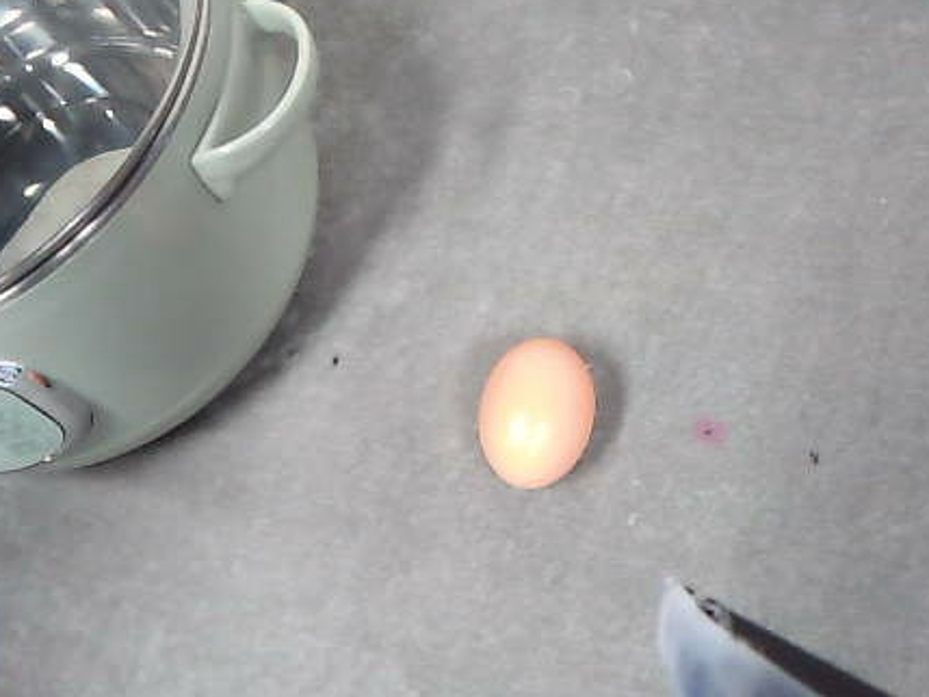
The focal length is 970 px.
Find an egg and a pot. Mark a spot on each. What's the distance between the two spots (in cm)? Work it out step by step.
Egg: pixel (533, 412), depth ≈ 35.7 cm
Pot: pixel (182, 314), depth ≈ 37.2 cm
Gap across the image ≈ 13.6 cm
Depth gap = 37.2 - 35.7 = 1.5 cm
Distance = sqrt(gap across the image^2 + depth gap^2) = sqrt(13.6^2 + 1.5^2) = 13.7 cm
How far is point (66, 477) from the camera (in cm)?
45.3
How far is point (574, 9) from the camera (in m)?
0.467
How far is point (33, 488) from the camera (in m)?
0.457
